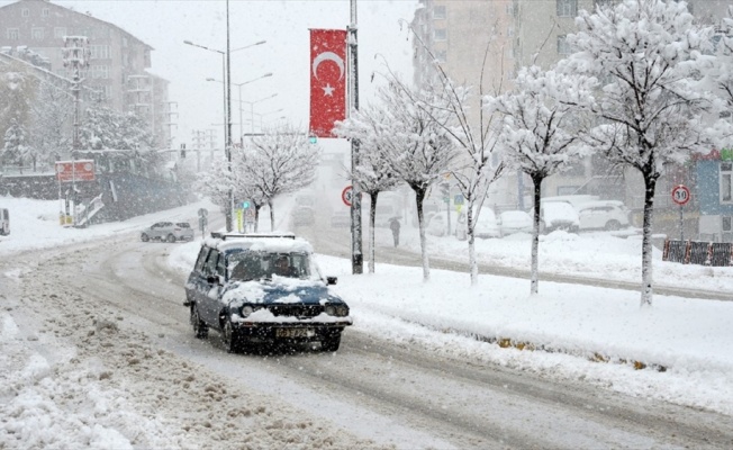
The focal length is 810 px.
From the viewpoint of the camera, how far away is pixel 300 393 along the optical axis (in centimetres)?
897

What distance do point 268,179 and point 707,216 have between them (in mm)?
22268

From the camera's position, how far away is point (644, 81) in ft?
39.7

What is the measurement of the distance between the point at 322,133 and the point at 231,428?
48.3 ft

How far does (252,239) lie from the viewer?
43.2 feet

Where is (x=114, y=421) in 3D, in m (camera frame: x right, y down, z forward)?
(-2.30, 1.79, 7.37)

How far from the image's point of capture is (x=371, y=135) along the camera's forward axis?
19844 millimetres

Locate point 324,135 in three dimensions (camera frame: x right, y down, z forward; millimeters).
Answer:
(-1116, -2365, 21406)

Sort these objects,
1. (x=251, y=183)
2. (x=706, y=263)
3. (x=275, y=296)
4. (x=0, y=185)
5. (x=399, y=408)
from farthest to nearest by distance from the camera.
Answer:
(x=0, y=185), (x=251, y=183), (x=706, y=263), (x=275, y=296), (x=399, y=408)

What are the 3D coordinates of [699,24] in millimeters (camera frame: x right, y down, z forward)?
(5267, -3171, 12781)

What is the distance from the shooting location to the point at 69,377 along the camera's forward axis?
9.41 m

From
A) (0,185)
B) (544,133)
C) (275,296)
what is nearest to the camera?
(275,296)

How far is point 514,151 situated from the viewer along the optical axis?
14.3 m

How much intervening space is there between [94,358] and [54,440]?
421cm

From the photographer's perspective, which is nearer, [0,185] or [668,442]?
[668,442]

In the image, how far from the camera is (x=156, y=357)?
11.0m

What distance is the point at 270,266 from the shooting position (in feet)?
41.2

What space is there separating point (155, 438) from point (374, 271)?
15540 millimetres

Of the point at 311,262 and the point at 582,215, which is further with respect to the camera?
the point at 582,215

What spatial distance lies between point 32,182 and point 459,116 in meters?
62.3

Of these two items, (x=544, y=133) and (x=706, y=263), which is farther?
(x=706, y=263)

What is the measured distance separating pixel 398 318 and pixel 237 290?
4303 millimetres

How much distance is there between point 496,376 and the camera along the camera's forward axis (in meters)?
9.98
